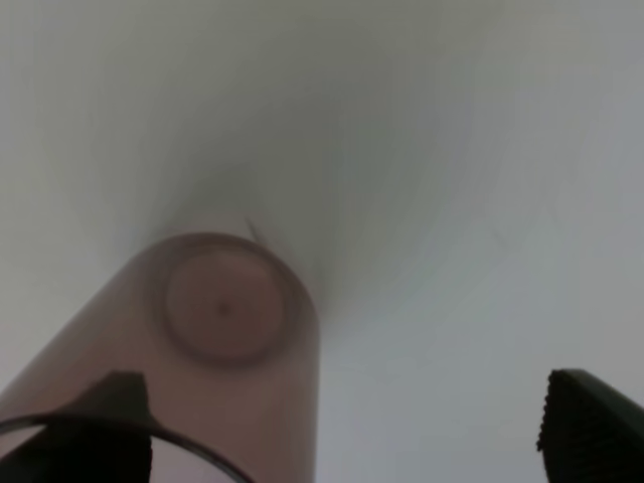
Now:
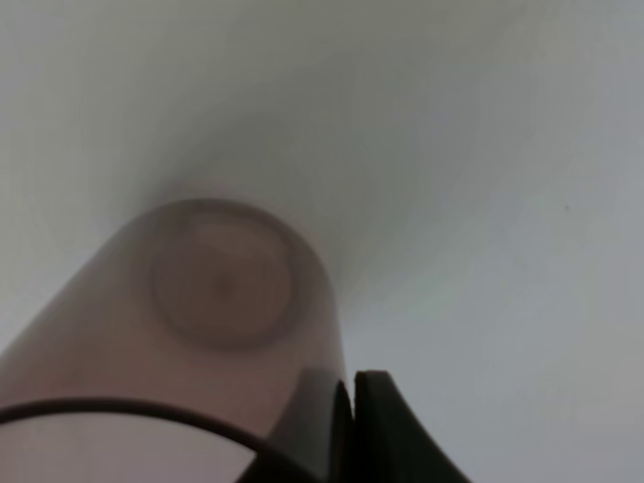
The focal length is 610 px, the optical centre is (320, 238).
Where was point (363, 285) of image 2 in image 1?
[361, 265]
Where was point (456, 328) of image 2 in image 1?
[447, 307]
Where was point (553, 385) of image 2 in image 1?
[537, 362]
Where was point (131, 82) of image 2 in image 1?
[152, 73]
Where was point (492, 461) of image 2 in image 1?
[481, 436]
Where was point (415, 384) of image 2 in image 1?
[408, 361]
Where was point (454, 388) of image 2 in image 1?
[445, 365]
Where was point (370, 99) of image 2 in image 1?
[369, 91]
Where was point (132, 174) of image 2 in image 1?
[150, 159]
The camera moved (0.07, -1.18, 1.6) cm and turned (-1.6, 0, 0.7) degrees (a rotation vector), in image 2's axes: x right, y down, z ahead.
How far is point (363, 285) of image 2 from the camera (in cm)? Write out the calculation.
In image 1: (361, 265)
Lens distortion: small
With the camera's turn undone = (361, 265) rotated by (1.6, 0, -0.7) degrees = (361, 247)
Shift in y = 247 − 285 = -38 px
Pixels from centre = 247 − 238 = 9 px
Depth = (focal length × move down − pixels from centre × move ahead) / shift = (610 × (-1.18) − 9 × 1.6) / (-38) = (-719.8 − 14.4) / (-38) = -734.2 / (-38) = 19.3 cm
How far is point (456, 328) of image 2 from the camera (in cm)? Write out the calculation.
In image 1: (447, 307)
Lens distortion: small
With the camera's turn undone = (447, 307) rotated by (1.6, 0, -0.7) degrees = (447, 288)
Shift in y = 288 − 328 = -40 px
Pixels from centre = 288 − 238 = 50 px
Depth = (focal length × move down − pixels from centre × move ahead) / shift = (610 × (-1.18) − 50 × 1.6) / (-40) = (-719.8 − 80) / (-40) = -799.8 / (-40) = 20.0 cm
